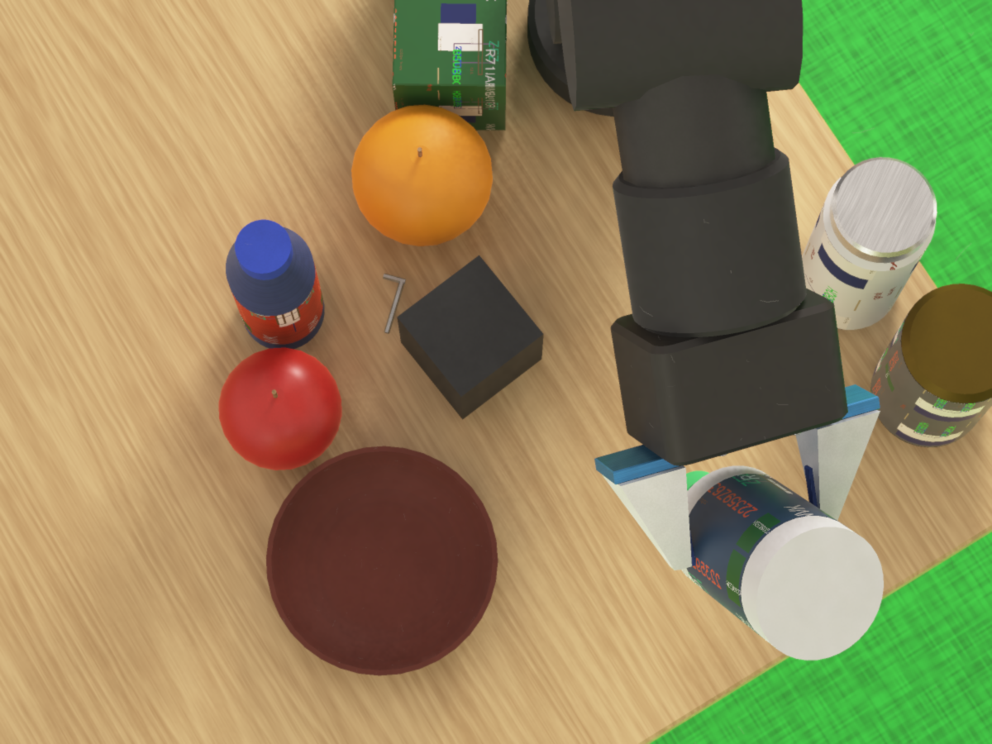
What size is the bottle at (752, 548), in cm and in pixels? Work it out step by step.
Actual size ~ 9.7 cm
Edges: (688, 505), (869, 626)
Size in pixels = sqrt((869 - 688)**2 + (626 - 505)**2) = 218 px
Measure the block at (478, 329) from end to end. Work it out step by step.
Actual size ~ 6.8 cm
Edges: (425, 371), (516, 301)
Size in pixels = sqrt((516 - 425)**2 + (371 - 301)**2) = 115 px
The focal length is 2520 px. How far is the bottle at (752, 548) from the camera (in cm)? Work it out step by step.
Distance = focal length * actual size / size in pixels = 2520 * 9.7 / 218 = 112.1 cm
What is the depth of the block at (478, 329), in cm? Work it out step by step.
Distance = focal length * actual size / size in pixels = 2520 * 6.8 / 115 = 149.0 cm
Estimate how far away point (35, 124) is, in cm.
150.1
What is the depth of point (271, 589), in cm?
140.5
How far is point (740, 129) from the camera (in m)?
1.004
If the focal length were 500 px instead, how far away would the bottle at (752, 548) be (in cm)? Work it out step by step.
Distance = focal length * actual size / size in pixels = 500 * 9.7 / 218 = 22.2 cm
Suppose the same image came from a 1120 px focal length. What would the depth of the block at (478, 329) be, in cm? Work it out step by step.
Distance = focal length * actual size / size in pixels = 1120 * 6.8 / 115 = 66.2 cm
